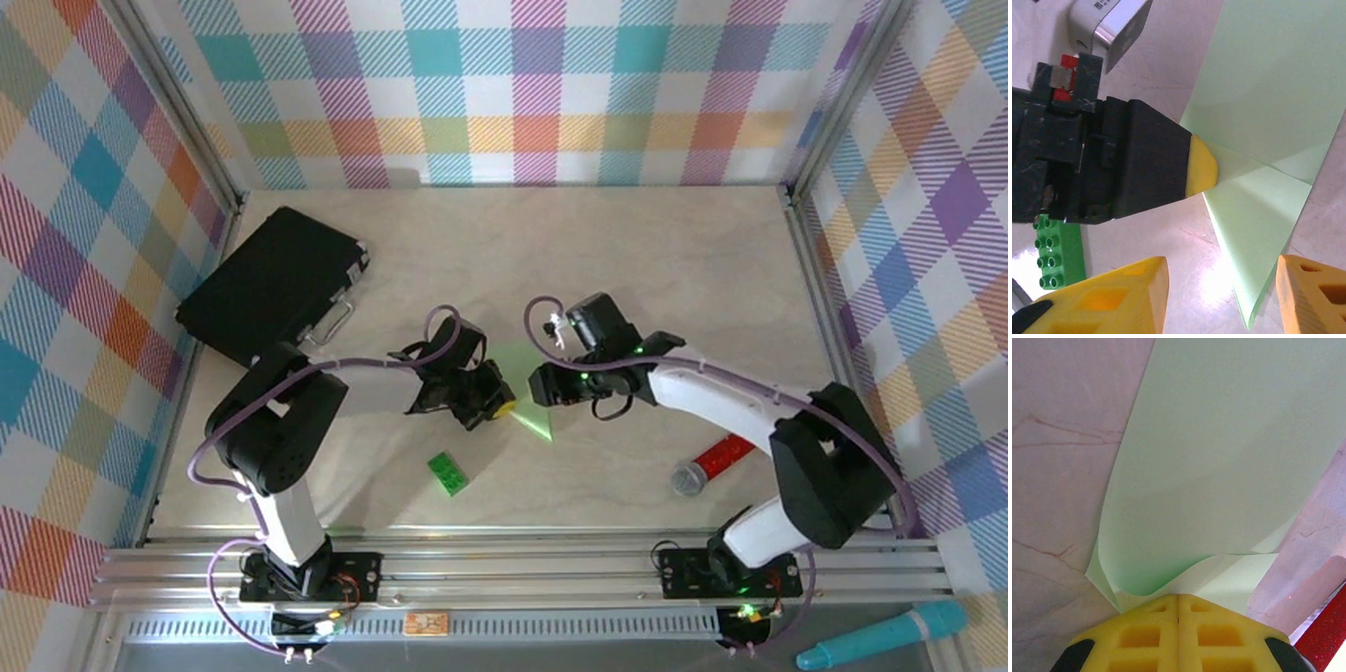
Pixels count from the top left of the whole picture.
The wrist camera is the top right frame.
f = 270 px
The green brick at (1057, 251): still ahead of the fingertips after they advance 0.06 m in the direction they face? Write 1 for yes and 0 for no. 1
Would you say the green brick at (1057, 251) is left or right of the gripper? Left.
